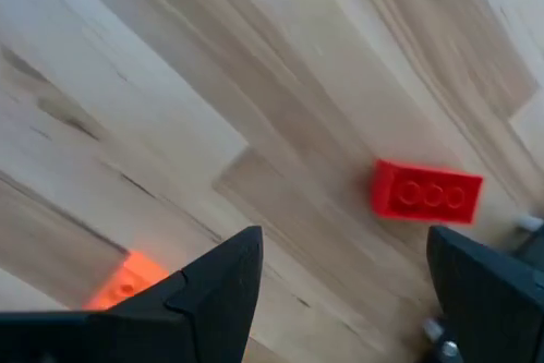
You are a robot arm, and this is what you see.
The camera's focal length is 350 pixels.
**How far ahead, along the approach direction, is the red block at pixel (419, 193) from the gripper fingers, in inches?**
approximately 3.9 inches

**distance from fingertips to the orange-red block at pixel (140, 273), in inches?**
approximately 5.6 inches

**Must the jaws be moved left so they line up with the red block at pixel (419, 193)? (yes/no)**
no

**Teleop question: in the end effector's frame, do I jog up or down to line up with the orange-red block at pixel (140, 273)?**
down

